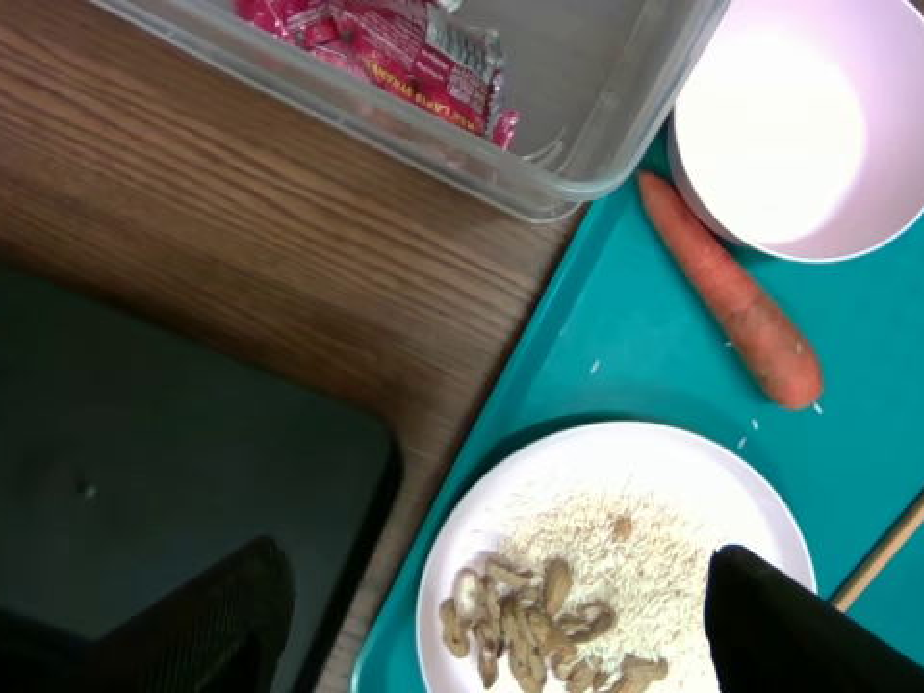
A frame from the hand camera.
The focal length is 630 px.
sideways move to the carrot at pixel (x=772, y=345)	Right 12.1 centimetres.
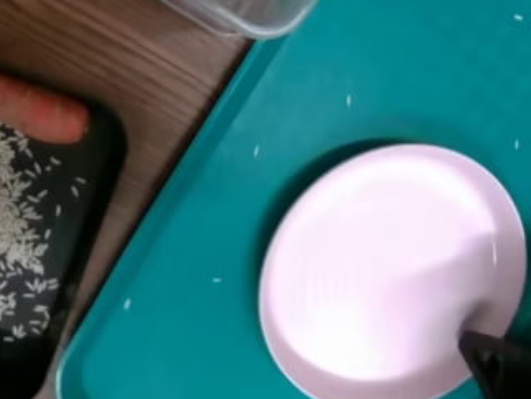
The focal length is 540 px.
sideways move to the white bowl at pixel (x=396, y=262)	Right 10.4 centimetres.
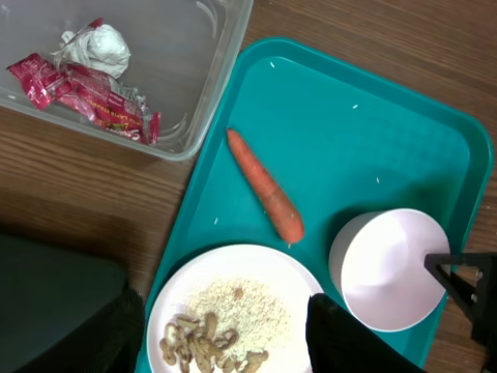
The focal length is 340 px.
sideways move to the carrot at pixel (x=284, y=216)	Right 5.7 centimetres.
